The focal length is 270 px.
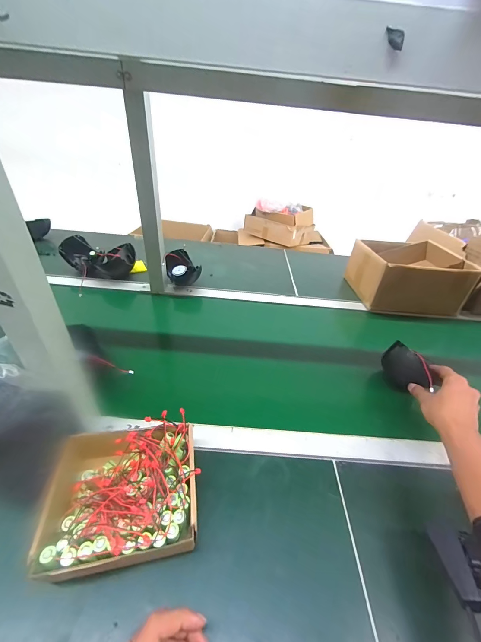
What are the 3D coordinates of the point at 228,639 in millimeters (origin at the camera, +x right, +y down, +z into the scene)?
(-12, 319, 269)

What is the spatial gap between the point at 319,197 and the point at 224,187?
0.80m

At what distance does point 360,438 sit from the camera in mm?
454

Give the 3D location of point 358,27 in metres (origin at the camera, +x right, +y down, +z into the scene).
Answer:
(0.077, -0.193, 0.177)

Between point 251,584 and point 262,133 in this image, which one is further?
point 262,133

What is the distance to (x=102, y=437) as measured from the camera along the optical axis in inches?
14.71

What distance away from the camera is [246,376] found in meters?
0.90

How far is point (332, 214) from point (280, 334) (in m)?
1.77

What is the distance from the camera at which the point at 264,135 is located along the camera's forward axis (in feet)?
6.79

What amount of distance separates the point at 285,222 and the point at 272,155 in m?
0.69

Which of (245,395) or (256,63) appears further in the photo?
(245,395)

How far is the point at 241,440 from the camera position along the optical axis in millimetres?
435

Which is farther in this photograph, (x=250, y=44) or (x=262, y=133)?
(x=262, y=133)

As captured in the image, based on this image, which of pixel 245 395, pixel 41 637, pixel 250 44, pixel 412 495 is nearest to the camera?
pixel 250 44

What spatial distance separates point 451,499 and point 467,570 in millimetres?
97

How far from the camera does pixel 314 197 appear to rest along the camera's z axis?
2.28 metres

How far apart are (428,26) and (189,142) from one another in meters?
2.21

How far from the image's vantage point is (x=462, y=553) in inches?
10.96

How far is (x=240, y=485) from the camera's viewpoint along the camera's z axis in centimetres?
37.9

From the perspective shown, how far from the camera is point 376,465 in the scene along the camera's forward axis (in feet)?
1.33

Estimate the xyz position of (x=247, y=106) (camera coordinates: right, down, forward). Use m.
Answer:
(0.048, -1.537, 1.929)

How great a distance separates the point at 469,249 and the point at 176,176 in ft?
6.51

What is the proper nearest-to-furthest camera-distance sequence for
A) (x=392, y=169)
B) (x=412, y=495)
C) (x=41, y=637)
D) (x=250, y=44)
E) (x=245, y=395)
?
(x=250, y=44) < (x=41, y=637) < (x=412, y=495) < (x=245, y=395) < (x=392, y=169)
